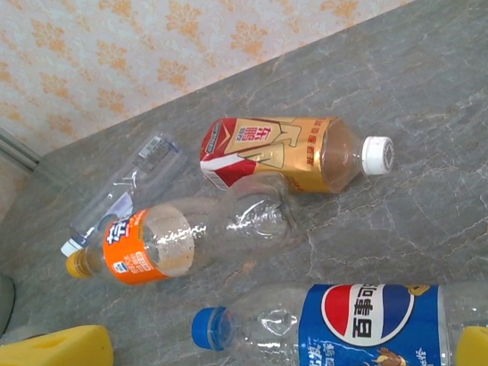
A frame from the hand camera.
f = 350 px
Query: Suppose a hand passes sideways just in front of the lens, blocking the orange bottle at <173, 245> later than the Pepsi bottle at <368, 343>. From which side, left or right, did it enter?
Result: right
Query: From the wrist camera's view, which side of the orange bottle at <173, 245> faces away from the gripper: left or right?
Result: left
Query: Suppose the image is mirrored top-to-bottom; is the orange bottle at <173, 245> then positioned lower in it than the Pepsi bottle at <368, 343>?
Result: yes
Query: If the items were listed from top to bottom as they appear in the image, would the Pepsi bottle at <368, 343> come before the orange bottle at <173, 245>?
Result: no
